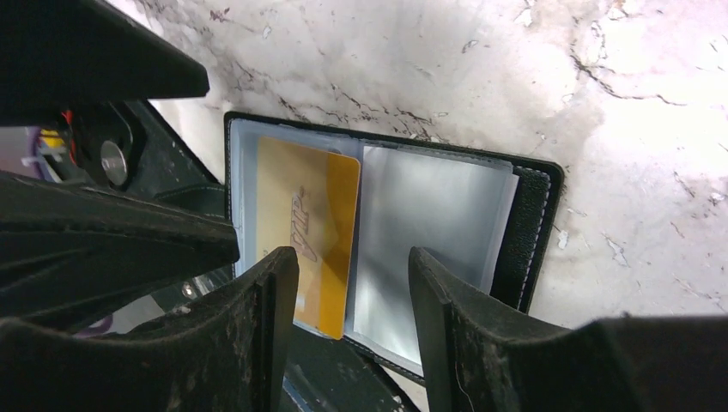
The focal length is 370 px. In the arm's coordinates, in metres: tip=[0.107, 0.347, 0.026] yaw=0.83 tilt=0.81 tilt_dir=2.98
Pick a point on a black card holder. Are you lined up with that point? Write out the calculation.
Black card holder: pixel (539, 173)
Where the gripper would land if it went straight down: (369, 245)
Error right in the image ≈ 0.065 m
Error up in the image ≈ 0.035 m
Image right, in the arm's axes = (cos(yaw), sin(yaw)) = (cos(0.83), sin(0.83)) = (0.675, 0.738)
Image up, in the arm's axes = (-sin(yaw), cos(yaw)) = (-0.738, 0.675)
Move = error right × image right + error up × image up = 0.065 × (0.675, 0.738) + 0.035 × (-0.738, 0.675) = (0.018, 0.072) m
Target = tip + move = (0.107, 0.347) + (0.018, 0.072) = (0.125, 0.419) m
Distance to move = √(0.018² + 0.072²) = 0.074 m
Lined up (within 0.02 m)? 0.074 ≥ 0.02, so no
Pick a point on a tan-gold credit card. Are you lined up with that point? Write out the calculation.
Tan-gold credit card: pixel (306, 192)
Where the gripper would land if it went straight down: (369, 245)
Error right in the image ≈ -0.025 m
Error up in the image ≈ 0.023 m
Image right, in the arm's axes = (cos(yaw), sin(yaw)) = (cos(0.83), sin(0.83)) = (0.675, 0.738)
Image up, in the arm's axes = (-sin(yaw), cos(yaw)) = (-0.738, 0.675)
Move = error right × image right + error up × image up = -0.025 × (0.675, 0.738) + 0.023 × (-0.738, 0.675) = (-0.034, -0.003) m
Target = tip + move = (0.107, 0.347) + (-0.034, -0.003) = (0.073, 0.344) m
Distance to move = √((-0.034)² + (-0.003)²) = 0.034 m
Lined up (within 0.02 m)? 0.034 ≥ 0.02, so no
